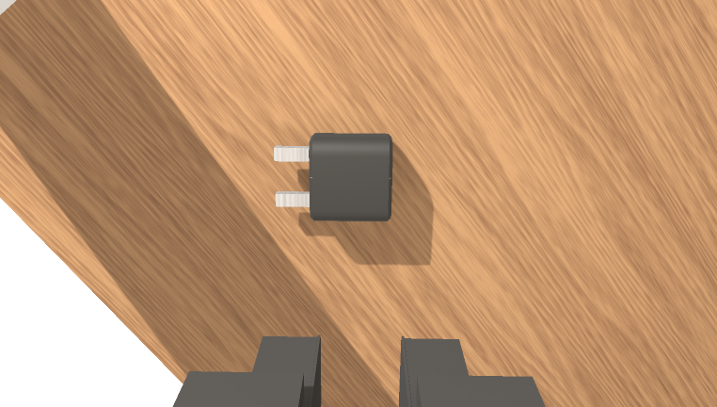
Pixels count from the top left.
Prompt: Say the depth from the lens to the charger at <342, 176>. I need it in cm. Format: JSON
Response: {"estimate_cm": 27.6}

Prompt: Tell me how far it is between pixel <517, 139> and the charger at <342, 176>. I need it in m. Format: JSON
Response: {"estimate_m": 0.086}

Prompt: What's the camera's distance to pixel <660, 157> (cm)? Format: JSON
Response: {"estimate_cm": 29.6}

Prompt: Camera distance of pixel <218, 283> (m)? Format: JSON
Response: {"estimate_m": 0.319}

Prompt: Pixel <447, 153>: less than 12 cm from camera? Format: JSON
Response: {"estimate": false}

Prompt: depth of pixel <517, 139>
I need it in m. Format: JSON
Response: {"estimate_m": 0.294}

